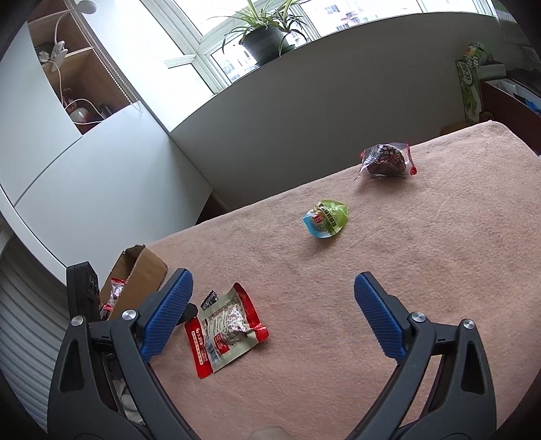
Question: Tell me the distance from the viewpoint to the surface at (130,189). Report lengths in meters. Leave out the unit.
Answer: 0.539

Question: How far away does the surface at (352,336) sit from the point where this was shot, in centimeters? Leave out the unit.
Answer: 12.9

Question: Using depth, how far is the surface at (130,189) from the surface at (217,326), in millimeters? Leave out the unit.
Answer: 552

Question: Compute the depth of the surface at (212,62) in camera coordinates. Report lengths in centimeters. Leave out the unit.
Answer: 111.0

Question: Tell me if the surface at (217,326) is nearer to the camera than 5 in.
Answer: no

